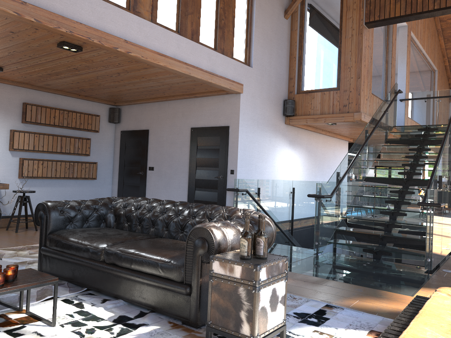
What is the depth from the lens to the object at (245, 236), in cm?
261.6
